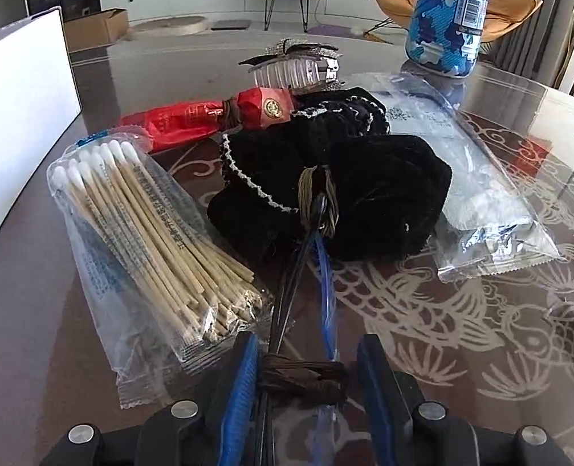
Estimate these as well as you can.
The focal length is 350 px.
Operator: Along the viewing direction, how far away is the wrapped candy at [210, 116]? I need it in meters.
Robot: Estimated at 0.20 m.
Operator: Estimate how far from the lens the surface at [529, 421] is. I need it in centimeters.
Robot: Estimated at 10 cm.
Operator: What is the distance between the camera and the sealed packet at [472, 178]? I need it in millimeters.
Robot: Approximately 182 mm.
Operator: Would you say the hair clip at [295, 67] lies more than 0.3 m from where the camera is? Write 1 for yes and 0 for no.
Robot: 0
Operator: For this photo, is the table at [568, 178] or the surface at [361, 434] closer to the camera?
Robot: The surface at [361, 434] is closer to the camera.
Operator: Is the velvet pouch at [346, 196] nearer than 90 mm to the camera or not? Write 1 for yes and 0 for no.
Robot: 0
